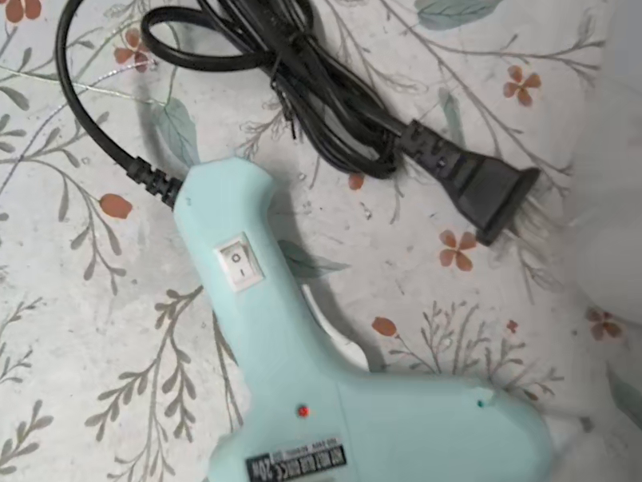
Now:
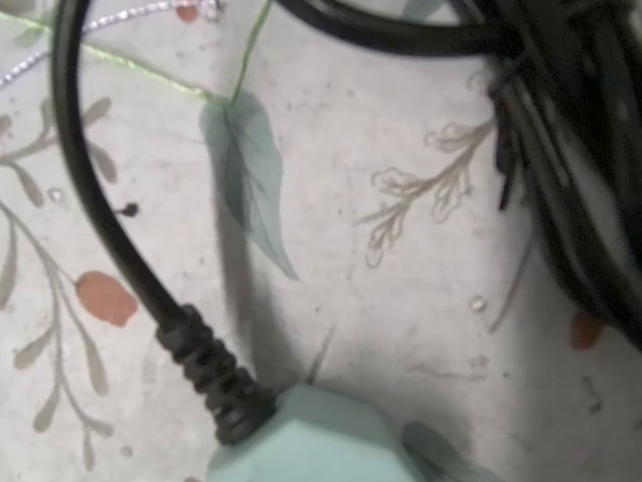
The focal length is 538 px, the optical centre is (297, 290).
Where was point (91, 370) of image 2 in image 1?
[111, 243]
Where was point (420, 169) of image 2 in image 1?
[262, 120]
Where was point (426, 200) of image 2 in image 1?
[267, 132]
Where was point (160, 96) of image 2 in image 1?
[131, 107]
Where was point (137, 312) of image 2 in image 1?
[131, 208]
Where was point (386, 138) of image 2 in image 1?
[244, 108]
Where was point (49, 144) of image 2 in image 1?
[80, 137]
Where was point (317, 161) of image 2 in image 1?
[212, 123]
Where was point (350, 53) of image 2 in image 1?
[221, 73]
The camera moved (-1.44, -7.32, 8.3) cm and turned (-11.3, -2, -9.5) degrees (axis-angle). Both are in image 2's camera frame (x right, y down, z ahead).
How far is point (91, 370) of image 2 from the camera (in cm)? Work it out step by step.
In image 1: (111, 243)
Lens distortion: small
With the camera's turn undone = (111, 243) rotated by (11.3, 2, 9.5) degrees = (144, 104)
Parallax in y = 104 - 370 = -266 px
Pixels from centre = 104 - 290 = -186 px
Depth = (focal length * move down - pixels from centre * move ahead) / parallax = (538 * (-7.32) - (-186) * 8.3) / (-266) = (-3938.16 - (-1543.8)) / (-266) = -2394.36 / (-266) = 9.0 cm
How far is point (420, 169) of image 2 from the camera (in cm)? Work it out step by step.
In image 1: (262, 120)
Lens distortion: small, but non-square pixels can throw off triangulation
Estimated depth: about 9.2 cm
